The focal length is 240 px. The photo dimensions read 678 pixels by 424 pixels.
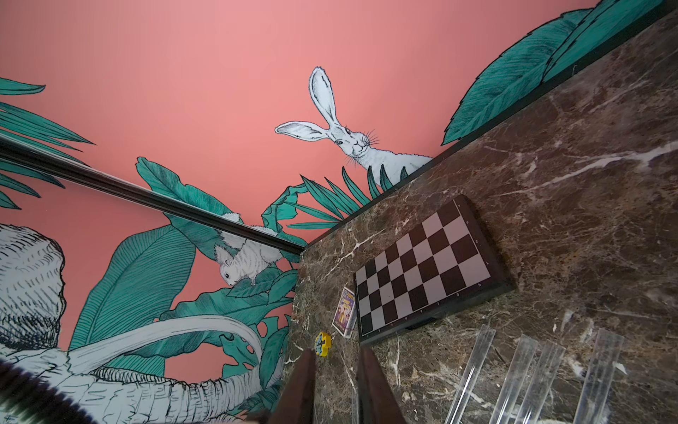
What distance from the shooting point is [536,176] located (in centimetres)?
31.8

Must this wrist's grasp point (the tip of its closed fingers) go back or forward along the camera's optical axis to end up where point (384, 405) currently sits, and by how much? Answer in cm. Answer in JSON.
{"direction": "back", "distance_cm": 2.8}

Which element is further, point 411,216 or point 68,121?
point 68,121

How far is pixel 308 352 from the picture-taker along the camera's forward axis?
0.09 meters

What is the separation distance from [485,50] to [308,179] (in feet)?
1.39

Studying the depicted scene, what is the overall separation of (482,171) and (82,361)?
0.92m

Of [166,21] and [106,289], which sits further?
[106,289]

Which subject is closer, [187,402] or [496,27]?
[496,27]

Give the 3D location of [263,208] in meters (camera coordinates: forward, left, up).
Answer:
(0.757, 0.231, 0.027)

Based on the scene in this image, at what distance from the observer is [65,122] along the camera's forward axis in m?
0.55

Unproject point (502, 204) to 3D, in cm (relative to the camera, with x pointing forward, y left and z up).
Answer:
(34.4, -24.2, 1.9)

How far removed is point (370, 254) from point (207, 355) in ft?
1.80

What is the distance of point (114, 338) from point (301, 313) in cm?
47.3

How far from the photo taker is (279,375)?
0.77 meters

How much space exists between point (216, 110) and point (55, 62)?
28.1 centimetres

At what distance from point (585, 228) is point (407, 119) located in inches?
11.87

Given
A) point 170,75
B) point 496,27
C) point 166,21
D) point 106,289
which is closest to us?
point 496,27

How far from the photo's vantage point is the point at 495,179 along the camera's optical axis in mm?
363

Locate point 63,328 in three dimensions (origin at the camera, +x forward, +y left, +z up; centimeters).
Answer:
(54.6, 62.9, -23.6)

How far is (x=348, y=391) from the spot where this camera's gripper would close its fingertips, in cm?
47.5

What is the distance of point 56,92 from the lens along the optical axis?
485mm

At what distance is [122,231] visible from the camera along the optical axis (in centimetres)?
67.5

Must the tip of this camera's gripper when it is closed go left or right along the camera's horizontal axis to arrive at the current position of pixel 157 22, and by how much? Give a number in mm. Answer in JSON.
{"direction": "left", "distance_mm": 276}

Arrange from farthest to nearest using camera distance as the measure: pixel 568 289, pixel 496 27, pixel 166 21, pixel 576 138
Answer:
pixel 166 21
pixel 496 27
pixel 576 138
pixel 568 289

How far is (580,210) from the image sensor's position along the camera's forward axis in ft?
0.88

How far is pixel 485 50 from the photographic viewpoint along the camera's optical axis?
0.35 metres

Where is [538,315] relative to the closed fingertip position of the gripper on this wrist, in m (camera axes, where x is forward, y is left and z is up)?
(0.176, -0.231, -0.053)
